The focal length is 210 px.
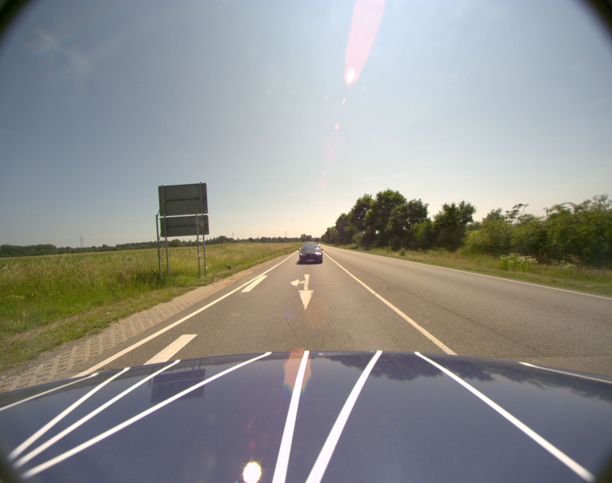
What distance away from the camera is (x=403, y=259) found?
17.0 m

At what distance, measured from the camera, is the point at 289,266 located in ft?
48.7

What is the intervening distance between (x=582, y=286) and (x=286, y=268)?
479 inches

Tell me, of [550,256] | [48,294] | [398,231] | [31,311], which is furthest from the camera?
[398,231]

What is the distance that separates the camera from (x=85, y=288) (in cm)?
674

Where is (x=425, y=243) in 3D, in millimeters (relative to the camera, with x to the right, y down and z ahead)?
(12336, -30, 22340)

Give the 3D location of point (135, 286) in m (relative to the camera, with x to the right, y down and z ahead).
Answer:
(-5.98, 1.47, 7.48)

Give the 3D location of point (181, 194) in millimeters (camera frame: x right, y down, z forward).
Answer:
(-5749, -2274, 9834)

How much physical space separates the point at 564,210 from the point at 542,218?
855 mm

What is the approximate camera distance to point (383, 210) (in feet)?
119

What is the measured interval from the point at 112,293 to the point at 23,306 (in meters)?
1.76

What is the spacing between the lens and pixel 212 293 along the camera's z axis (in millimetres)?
7298

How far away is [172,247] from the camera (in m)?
55.4

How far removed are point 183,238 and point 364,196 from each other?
134ft

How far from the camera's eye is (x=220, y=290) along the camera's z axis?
25.5 ft

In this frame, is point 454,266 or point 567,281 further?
point 454,266

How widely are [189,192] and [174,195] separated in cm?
68

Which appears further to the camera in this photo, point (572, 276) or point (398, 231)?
point (398, 231)

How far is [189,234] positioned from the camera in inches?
387

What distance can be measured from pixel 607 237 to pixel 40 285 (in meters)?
19.9

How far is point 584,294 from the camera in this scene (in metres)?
5.84

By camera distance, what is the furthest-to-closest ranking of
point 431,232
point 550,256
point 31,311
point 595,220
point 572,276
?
1. point 431,232
2. point 550,256
3. point 595,220
4. point 572,276
5. point 31,311

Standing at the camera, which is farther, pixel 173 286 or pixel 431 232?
pixel 431 232
